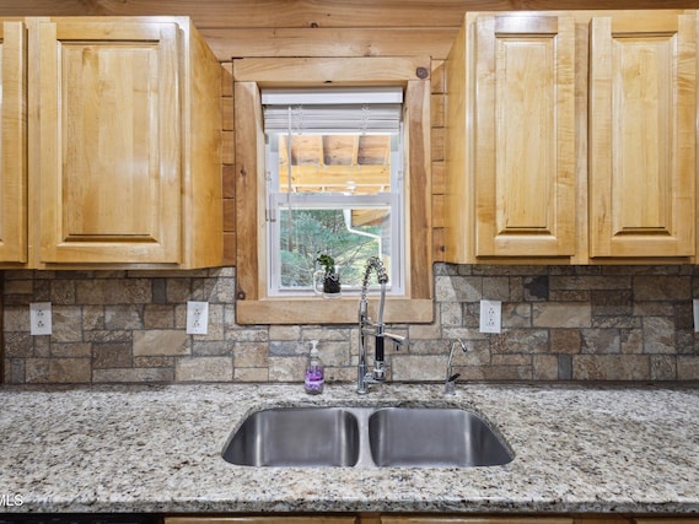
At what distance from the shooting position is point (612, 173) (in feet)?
4.37

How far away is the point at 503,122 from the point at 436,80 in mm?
476

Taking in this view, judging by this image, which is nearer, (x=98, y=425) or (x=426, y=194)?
(x=98, y=425)

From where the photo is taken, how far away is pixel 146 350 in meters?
1.67

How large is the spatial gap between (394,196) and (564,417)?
3.50ft

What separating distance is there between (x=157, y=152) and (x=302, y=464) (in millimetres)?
1190

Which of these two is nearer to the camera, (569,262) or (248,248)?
(569,262)

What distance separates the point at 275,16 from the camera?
1687mm

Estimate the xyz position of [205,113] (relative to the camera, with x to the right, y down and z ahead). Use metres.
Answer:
(-0.53, -0.55, 1.50)

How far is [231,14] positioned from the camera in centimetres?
169

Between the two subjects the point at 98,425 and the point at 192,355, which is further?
the point at 192,355

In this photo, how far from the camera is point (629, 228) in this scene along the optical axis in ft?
4.38

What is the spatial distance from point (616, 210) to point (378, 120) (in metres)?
0.98

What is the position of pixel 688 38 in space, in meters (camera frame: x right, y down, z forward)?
(1.11, -0.73, 1.33)

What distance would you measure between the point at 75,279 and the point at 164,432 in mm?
834

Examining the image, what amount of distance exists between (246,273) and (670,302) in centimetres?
174

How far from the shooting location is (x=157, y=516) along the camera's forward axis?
37.7 inches

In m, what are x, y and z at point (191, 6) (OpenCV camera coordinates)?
(-0.65, -1.05, 1.68)

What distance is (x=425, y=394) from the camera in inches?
60.4

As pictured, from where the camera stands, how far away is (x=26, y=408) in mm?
1428

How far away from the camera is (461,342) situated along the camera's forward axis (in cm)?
154
